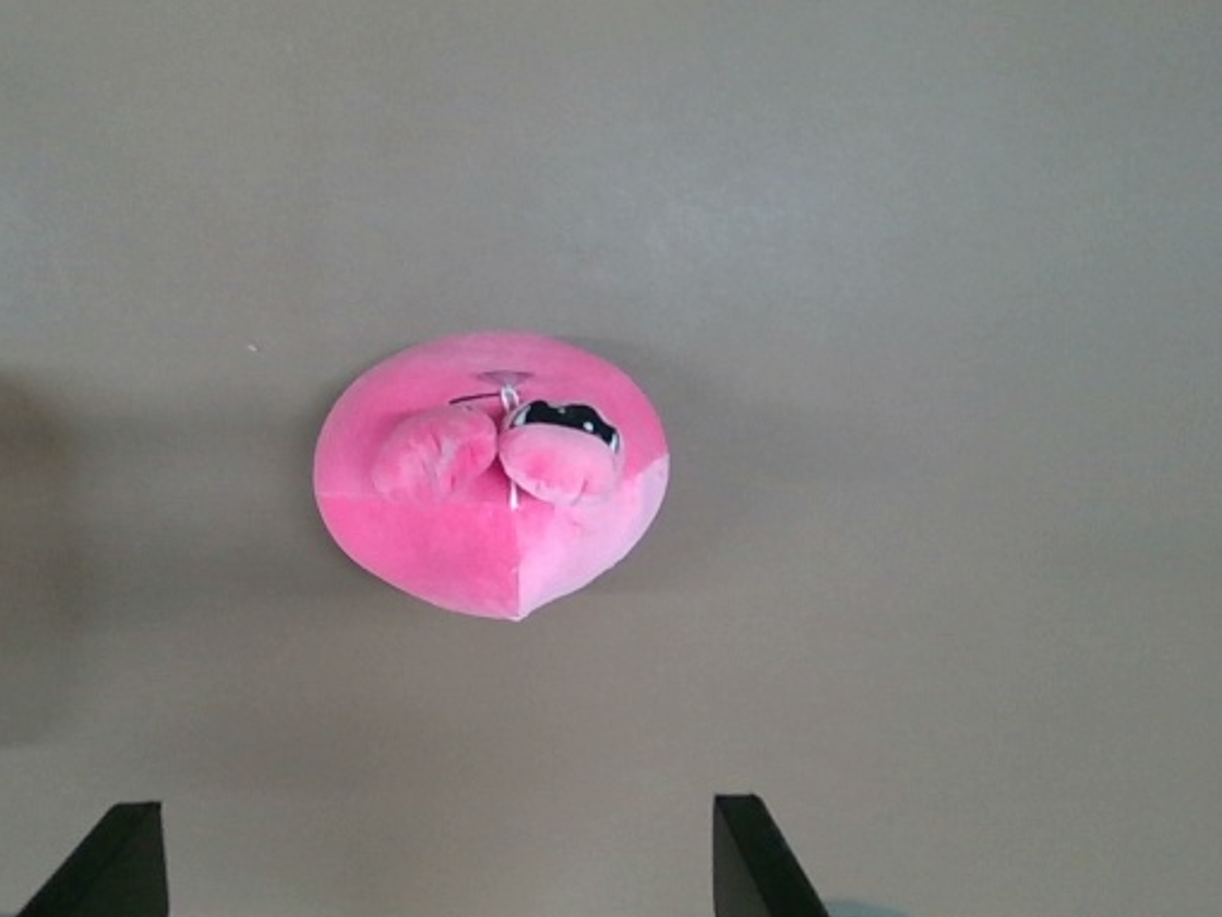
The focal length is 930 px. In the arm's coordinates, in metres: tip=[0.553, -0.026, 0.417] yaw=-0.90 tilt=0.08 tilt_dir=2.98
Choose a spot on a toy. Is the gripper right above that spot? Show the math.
Toy: at (493, 462)
Where the gripper would land: (508, 509)
Offset right in the image ~ -0.006 m
Offset up in the image ~ 0.023 m
Image right, in the arm's axes = (cos(yaw), sin(yaw)) = (cos(-0.90), sin(-0.90)) = (0.622, -0.783)
Image up, in the arm's axes = (-sin(yaw), cos(yaw)) = (0.783, 0.622)
Move = offset right * image right + offset up * image up = -0.006 * (0.622, -0.783) + 0.023 * (0.783, 0.622) = (0.014, 0.019) m
Goal = tip + move = (0.553, -0.026) + (0.014, 0.019) = (0.567, -0.007) m
Length of the move = sqrt(0.014**2 + 0.019**2) = 0.024 m
Lined up (within 0.02 m)? 0.024 >= 0.02, so no
